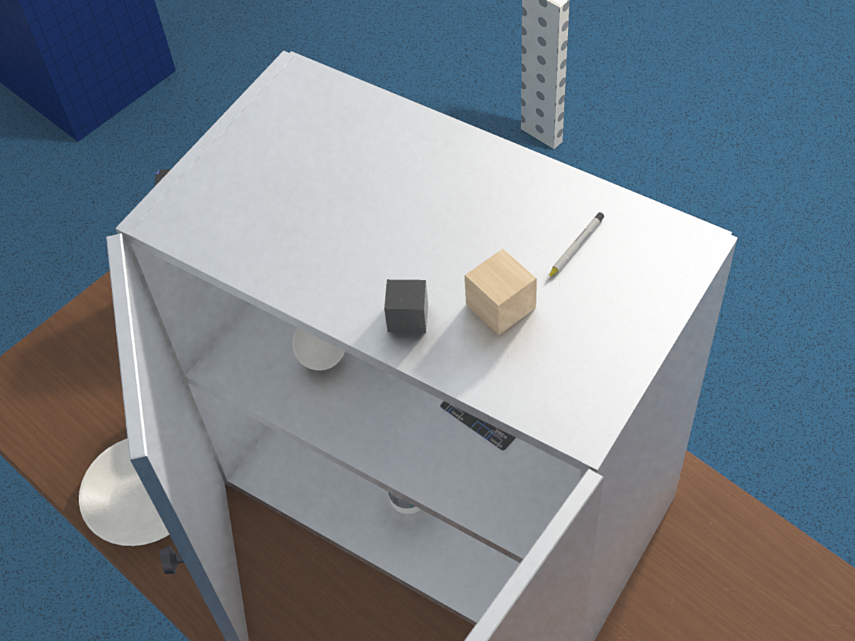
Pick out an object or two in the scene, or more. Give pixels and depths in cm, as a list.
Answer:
- cube (500, 291): 101.9 cm
- pen (576, 243): 108.8 cm

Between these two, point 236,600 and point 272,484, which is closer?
point 236,600

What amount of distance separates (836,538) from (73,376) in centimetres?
154.5

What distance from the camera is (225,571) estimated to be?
1.350 m

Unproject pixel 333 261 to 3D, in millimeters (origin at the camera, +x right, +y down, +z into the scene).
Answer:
(-83, -53, 1101)

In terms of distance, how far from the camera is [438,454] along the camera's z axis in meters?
1.261

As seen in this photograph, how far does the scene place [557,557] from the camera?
37.89 inches

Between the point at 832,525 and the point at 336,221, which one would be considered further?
the point at 832,525

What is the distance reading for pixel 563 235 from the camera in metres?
1.103

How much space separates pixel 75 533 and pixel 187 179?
156.8cm

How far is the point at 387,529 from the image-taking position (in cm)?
148.4

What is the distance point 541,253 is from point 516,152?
0.401 ft

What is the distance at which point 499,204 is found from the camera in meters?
1.128

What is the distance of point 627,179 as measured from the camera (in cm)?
299.7

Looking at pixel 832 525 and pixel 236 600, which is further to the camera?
pixel 832 525

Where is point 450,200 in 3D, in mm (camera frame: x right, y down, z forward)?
(21, -110, 1133)

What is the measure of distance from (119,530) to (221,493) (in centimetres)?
13.9

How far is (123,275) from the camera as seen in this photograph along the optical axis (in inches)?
43.48
